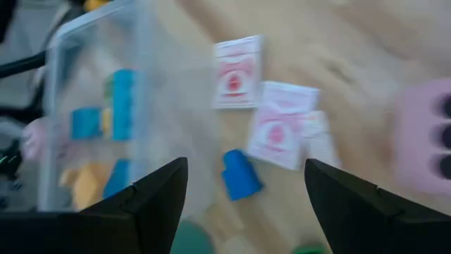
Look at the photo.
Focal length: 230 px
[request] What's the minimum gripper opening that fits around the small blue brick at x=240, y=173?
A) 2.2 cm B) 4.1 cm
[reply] B) 4.1 cm
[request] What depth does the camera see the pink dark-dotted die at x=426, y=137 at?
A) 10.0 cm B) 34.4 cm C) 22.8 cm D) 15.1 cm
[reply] D) 15.1 cm
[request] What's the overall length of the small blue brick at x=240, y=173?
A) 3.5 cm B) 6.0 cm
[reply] B) 6.0 cm
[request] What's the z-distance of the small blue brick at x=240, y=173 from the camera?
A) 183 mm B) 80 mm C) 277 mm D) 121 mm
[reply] C) 277 mm
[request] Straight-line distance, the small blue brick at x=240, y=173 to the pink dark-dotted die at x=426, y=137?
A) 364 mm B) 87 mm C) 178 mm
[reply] C) 178 mm
